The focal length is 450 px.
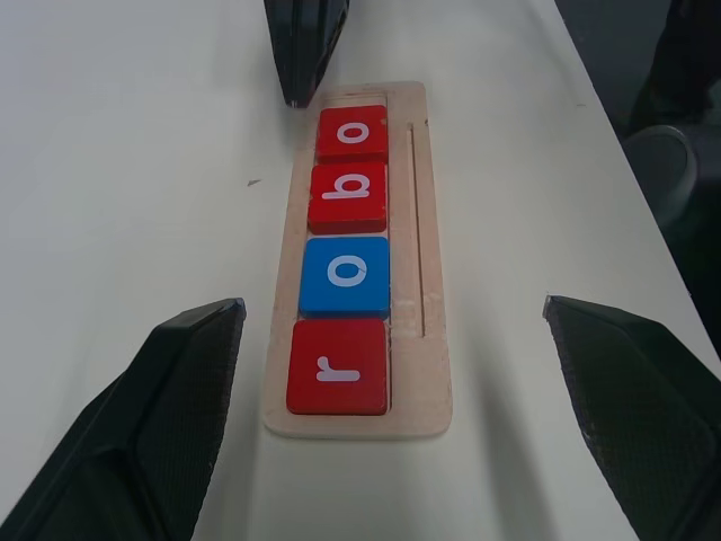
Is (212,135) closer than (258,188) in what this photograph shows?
No

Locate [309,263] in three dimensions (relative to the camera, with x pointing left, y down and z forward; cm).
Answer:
(1.7, -0.3, 14.9)

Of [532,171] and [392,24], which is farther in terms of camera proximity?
[392,24]

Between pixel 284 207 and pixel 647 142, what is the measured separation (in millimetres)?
275

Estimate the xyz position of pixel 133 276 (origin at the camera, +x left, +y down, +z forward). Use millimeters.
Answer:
(85, 2, 167)

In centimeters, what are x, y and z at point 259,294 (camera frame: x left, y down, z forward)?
(3.5, 0.8, 15.6)

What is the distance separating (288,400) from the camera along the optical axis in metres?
0.125

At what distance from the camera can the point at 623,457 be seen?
0.246 feet

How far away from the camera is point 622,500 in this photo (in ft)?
0.247

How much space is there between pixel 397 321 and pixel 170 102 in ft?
0.564

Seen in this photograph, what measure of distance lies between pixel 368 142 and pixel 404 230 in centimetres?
4.5

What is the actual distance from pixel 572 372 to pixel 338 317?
0.070m

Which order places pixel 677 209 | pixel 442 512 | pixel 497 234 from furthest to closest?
1. pixel 677 209
2. pixel 497 234
3. pixel 442 512

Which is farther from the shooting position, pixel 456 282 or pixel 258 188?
pixel 258 188

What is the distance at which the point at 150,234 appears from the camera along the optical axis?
177 millimetres

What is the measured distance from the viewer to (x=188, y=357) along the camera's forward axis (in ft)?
0.241

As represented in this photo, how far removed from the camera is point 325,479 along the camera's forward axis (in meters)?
0.121

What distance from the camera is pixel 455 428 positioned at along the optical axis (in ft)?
0.412

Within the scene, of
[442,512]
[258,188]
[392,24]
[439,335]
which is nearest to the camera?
[442,512]

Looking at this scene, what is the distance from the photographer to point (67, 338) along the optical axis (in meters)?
0.155

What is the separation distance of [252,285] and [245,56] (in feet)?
0.491

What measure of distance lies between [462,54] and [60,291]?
8.23 inches

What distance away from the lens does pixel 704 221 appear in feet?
0.947
